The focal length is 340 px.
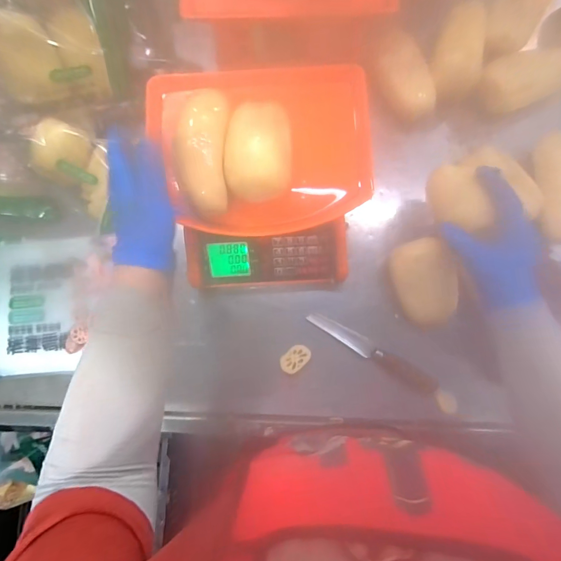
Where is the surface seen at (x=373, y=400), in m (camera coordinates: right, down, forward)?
(0.145, 0.186, 0.535)

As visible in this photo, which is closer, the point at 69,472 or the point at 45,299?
the point at 69,472

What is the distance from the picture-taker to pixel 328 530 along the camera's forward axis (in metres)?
0.215

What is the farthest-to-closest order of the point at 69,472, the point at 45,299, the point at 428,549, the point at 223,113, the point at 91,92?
the point at 45,299 → the point at 91,92 → the point at 223,113 → the point at 69,472 → the point at 428,549

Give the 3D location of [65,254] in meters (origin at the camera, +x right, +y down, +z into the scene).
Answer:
(-0.337, -0.041, 0.543)

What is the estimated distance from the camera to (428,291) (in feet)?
1.555

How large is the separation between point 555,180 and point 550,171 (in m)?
0.015

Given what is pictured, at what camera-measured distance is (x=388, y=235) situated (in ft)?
1.802

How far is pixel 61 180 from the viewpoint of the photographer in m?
0.496

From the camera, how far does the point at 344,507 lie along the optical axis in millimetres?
228

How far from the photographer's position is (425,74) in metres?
0.500

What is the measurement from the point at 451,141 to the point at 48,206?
64.6 cm

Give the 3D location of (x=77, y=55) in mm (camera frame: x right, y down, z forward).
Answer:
(-265, -294, 446)

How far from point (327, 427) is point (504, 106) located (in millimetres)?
534

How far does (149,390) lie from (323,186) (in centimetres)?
30.5

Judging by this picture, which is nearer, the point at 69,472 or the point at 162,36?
the point at 69,472

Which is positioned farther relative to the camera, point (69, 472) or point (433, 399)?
point (433, 399)

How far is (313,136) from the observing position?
1.401ft

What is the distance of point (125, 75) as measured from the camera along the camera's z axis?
520 millimetres

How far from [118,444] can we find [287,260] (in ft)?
0.991

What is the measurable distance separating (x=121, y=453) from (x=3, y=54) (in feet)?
1.521

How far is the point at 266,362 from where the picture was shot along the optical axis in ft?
1.755

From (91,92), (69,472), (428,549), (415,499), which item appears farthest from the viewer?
(91,92)
